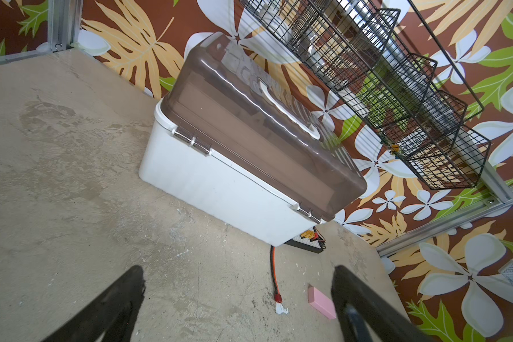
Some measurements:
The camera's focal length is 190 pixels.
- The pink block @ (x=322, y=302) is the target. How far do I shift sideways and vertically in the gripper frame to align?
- 17.3 centimetres right / 31.0 centimetres down
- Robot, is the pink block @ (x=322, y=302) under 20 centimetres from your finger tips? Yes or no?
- No
